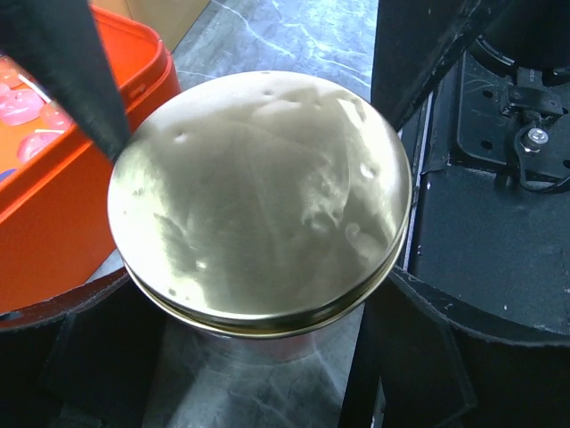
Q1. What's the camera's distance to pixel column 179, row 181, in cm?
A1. 9.4

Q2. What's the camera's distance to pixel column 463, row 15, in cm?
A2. 8.2

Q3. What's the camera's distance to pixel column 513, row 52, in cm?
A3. 19.8

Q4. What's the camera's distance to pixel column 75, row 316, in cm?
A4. 7.6

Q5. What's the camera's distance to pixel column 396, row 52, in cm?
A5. 10.9

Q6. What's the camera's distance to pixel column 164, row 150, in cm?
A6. 10.0

